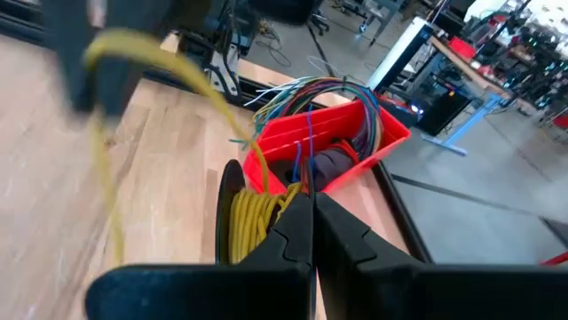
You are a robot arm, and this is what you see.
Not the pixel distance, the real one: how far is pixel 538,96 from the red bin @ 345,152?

373.2 cm

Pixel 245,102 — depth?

52.2 cm

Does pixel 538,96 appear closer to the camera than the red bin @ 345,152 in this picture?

Nope

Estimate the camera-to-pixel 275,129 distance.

36.2 cm

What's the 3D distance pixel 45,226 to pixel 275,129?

25.1 cm

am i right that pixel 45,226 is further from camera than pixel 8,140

Nope

